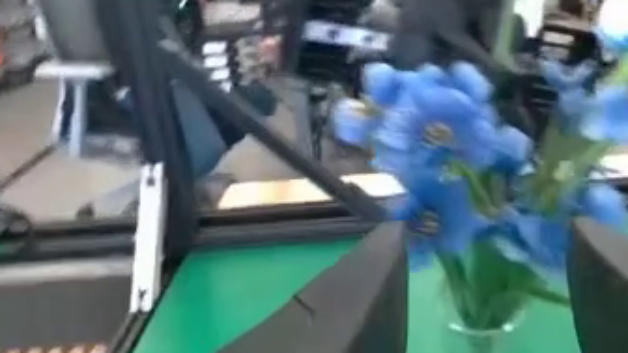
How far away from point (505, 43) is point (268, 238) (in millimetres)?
479

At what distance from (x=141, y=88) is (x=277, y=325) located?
616 mm

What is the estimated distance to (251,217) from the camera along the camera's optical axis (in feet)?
2.437

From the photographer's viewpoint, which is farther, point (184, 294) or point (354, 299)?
point (184, 294)

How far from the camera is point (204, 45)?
203.5 cm

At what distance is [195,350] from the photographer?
553mm

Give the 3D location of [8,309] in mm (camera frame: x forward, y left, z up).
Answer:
(665, 297, -131)

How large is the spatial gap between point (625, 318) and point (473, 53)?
0.720 feet

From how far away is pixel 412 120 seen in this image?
20.1cm

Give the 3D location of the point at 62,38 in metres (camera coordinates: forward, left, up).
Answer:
(2.402, 0.913, 0.517)

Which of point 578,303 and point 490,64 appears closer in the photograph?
point 578,303

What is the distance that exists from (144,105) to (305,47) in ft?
1.254

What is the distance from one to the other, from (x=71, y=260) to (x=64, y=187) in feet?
8.651

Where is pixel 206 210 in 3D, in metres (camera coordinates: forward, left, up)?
(0.771, 0.126, -0.040)

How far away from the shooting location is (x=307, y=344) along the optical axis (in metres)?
0.065

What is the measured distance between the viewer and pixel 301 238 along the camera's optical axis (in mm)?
701

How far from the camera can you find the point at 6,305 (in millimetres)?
673

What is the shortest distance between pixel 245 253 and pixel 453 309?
0.425 meters

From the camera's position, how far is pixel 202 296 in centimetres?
63.1

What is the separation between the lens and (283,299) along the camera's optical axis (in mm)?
605

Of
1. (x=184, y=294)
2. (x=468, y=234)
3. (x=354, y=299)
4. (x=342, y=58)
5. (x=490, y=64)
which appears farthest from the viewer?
(x=184, y=294)

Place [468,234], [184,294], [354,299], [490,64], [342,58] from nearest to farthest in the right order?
1. [354,299]
2. [468,234]
3. [490,64]
4. [342,58]
5. [184,294]
